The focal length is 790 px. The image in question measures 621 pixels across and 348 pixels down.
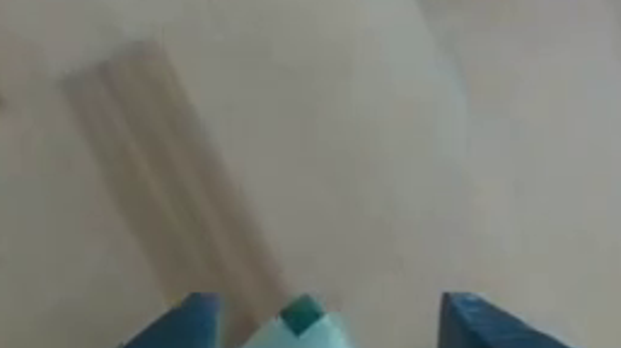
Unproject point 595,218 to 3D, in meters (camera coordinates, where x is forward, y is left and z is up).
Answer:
(0.149, -0.053, -0.008)

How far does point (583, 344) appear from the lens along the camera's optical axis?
0.484 ft

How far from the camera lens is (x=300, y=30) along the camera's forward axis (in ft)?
0.45

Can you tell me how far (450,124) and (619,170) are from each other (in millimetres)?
35

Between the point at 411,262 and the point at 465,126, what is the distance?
0.03m

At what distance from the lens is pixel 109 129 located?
128 mm

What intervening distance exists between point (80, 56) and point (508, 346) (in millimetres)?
80

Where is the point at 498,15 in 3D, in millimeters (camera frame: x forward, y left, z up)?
(145, -34, 28)

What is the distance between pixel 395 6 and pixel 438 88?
0.054ft

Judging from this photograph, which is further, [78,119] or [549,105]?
[549,105]

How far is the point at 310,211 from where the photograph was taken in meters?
0.14

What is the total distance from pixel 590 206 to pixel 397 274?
0.130 feet

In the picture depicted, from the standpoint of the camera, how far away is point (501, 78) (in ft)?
0.47

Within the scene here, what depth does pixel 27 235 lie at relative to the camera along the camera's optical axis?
0.12 metres

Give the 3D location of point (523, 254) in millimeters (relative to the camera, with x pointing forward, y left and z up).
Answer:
(145, -39, -15)

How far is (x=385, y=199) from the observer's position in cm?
13.9

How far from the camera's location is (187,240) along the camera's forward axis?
13.0 centimetres

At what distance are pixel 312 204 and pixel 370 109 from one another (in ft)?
0.06

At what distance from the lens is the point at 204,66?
0.433 feet
